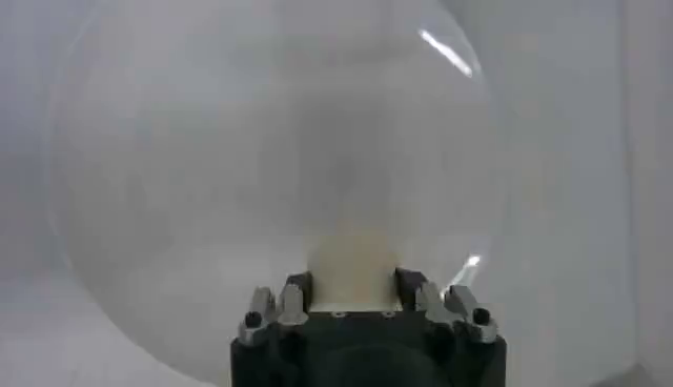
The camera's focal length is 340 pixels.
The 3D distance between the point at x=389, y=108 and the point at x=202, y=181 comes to 148 mm.
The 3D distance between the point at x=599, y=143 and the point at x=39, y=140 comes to 460 mm.
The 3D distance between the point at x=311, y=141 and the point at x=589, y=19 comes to 299 mm.
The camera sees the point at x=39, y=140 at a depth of 210 mm.
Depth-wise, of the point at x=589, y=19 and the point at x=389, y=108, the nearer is the point at x=389, y=108.
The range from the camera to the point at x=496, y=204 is 297 mm.
